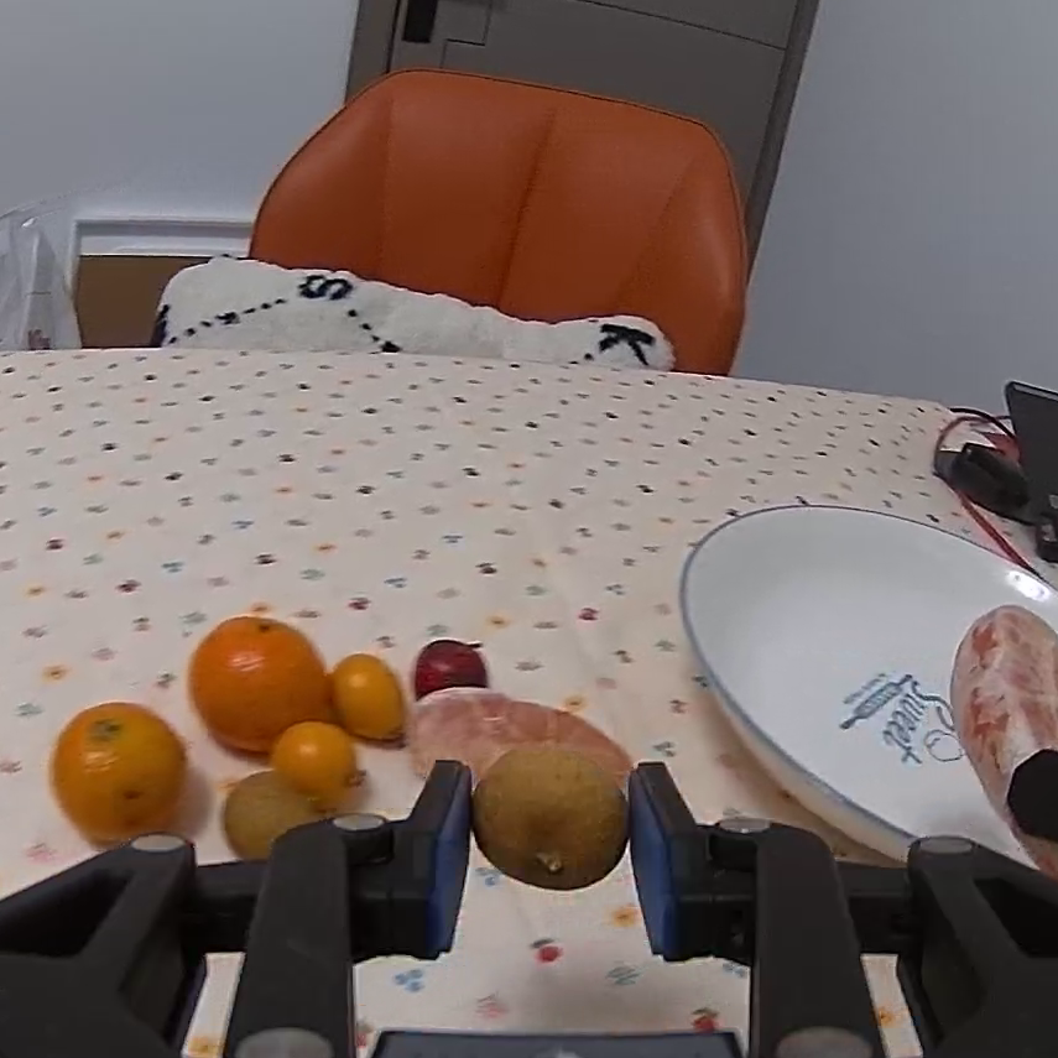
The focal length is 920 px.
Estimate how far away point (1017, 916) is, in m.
0.084
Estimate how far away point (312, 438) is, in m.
0.447
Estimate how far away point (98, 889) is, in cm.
8.6
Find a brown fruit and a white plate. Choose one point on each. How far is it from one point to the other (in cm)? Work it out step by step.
Brown fruit: at (547, 802), depth ≈ 14.6 cm
White plate: at (828, 624), depth ≈ 37.2 cm
Offset in the image plane ≈ 11.5 cm
Depth offset = 37.2 - 14.6 = 22.6 cm
Distance = sqrt(offset in the image plane^2 + depth offset^2) = sqrt(11.5^2 + 22.6^2) = 25.4 cm
